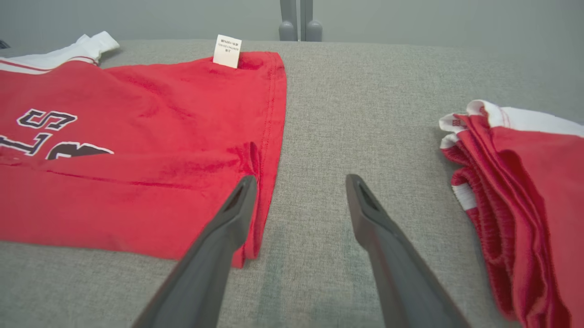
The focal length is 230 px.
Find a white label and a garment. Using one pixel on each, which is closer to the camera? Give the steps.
White label: at (228, 46), depth ≈ 24.5 cm
Garment: at (134, 141), depth ≈ 20.5 cm
Depths: 20.5 < 24.5
Closer to the camera: garment
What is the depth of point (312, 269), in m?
0.149
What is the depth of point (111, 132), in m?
0.212
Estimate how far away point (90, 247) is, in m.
0.157
